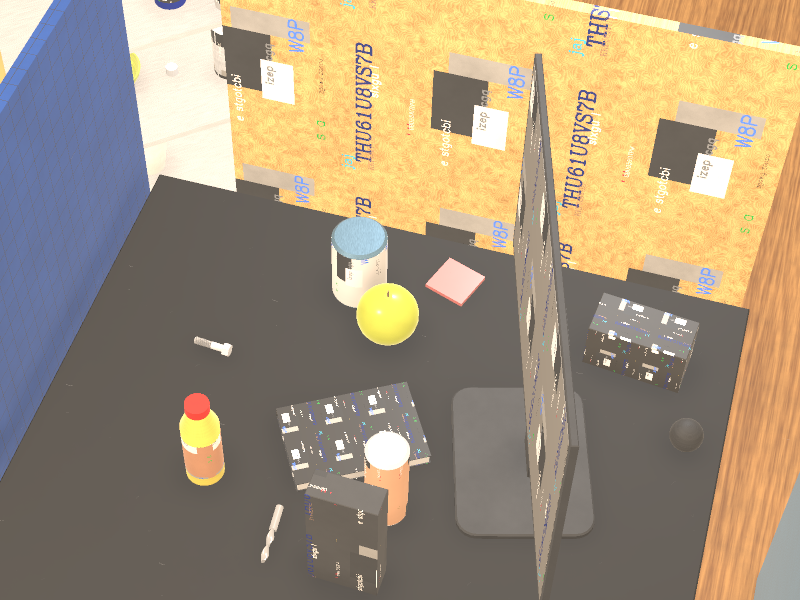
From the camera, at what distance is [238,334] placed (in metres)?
2.129

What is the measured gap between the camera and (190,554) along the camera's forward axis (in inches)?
75.64

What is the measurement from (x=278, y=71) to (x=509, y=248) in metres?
0.490

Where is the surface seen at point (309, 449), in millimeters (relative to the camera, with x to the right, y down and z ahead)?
(-113, 186, 1999)

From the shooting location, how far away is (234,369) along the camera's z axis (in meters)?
2.093

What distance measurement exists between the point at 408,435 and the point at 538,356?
0.983 ft

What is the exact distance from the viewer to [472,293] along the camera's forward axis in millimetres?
2180

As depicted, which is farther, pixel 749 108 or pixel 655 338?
pixel 749 108

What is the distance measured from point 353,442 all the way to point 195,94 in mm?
1223

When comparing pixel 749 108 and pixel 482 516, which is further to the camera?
pixel 749 108

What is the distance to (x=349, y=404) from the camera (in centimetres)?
204.2

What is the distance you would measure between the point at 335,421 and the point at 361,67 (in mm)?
664

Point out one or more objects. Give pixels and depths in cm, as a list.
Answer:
- bottle [201, 441]: 190.5 cm
- box [640, 342]: 204.3 cm

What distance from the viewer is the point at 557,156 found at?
2.481m

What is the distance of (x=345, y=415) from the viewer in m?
2.032

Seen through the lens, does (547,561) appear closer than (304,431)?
Yes

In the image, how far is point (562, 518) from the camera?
1.600m

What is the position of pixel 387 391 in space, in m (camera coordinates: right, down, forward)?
(-0.016, 0.117, 2.056)
